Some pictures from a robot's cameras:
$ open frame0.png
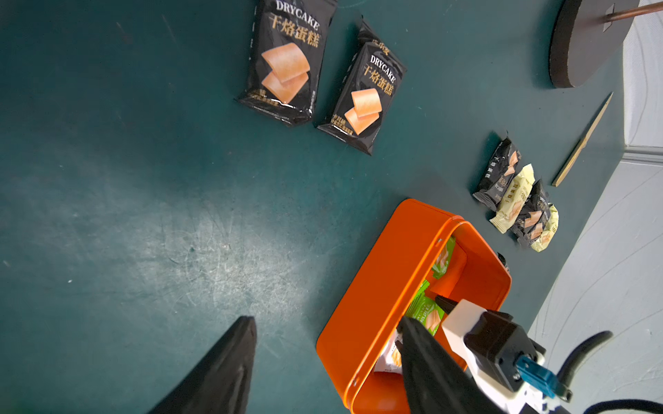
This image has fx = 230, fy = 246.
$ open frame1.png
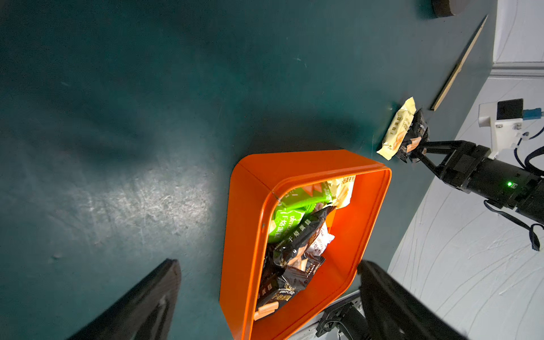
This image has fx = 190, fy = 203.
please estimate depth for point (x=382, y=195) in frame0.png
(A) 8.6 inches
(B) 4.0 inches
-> A
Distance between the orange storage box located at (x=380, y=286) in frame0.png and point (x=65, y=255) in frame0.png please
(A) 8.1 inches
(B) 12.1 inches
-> A
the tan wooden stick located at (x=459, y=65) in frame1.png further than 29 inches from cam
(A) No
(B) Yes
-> A
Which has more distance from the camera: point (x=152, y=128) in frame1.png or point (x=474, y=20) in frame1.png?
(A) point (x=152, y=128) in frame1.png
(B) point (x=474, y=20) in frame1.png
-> B
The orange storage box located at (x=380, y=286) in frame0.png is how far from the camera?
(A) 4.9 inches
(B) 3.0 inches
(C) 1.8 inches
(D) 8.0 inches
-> D
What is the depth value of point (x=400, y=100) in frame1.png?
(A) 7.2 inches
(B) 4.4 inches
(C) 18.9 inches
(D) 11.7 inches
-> D
